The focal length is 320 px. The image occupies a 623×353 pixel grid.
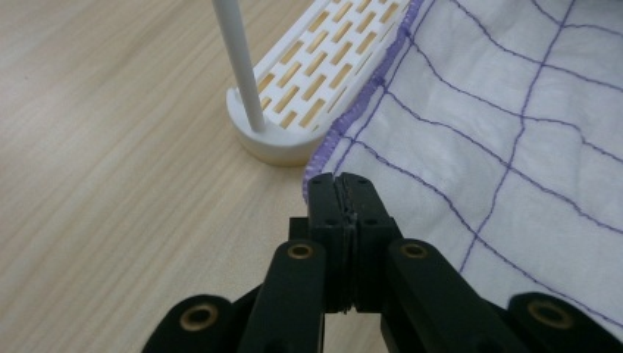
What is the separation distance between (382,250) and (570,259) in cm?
13.8

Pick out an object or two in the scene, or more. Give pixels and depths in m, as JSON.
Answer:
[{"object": "cloth", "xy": [507, 116], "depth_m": 0.191}, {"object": "rack", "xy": [294, 125], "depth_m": 0.178}]

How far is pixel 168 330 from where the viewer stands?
0.05 meters

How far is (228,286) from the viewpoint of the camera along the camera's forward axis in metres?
0.16

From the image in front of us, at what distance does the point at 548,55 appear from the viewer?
208mm

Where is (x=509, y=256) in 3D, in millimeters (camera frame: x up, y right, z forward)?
(-40, 99, 159)

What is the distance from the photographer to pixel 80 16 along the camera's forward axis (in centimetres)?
23.6

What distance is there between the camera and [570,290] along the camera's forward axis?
152 mm

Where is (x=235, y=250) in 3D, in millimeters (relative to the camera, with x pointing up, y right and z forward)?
(-38, -39, 164)

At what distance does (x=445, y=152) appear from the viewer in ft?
0.60

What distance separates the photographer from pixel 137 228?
17.0cm

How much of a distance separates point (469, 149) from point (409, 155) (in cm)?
3.5

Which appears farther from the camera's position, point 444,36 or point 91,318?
point 444,36

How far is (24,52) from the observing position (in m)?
0.22

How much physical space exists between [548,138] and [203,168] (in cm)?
20.1

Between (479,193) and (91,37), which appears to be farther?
(91,37)

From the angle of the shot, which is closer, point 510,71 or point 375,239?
point 375,239

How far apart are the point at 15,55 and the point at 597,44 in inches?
15.64
